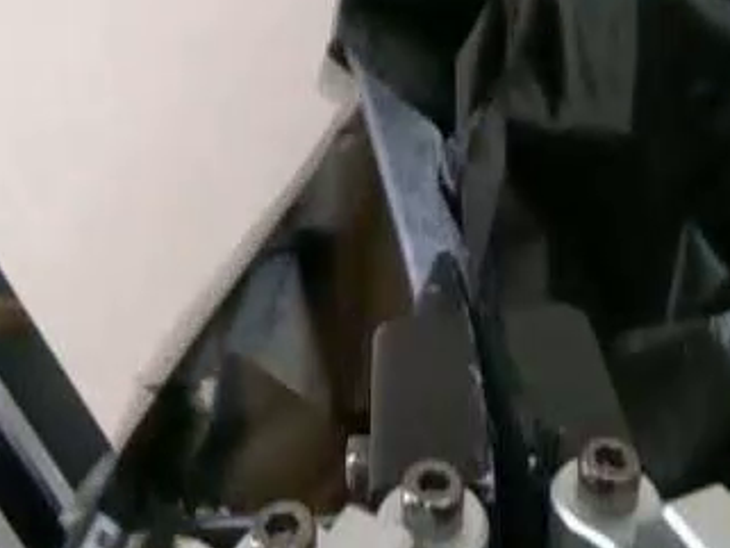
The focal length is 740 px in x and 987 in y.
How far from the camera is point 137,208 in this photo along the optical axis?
630 mm

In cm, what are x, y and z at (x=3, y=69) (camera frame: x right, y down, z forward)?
(-30.8, -13.1, 63.8)

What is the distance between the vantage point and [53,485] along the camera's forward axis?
1450 millimetres

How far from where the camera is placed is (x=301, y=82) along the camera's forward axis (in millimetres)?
522

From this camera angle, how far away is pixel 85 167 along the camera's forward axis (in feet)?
2.097

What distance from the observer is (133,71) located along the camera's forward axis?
0.582 m

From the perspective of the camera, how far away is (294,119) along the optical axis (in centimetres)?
53.4

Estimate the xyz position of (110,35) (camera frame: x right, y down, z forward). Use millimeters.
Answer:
(-197, -139, 580)

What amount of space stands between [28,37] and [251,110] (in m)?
0.212

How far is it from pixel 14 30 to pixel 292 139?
26.0cm

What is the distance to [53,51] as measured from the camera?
60.8 cm

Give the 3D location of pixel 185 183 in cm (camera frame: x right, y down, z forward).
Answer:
(-14.4, -5.5, 59.8)

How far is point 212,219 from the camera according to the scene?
1.965 ft

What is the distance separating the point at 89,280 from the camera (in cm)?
68.6
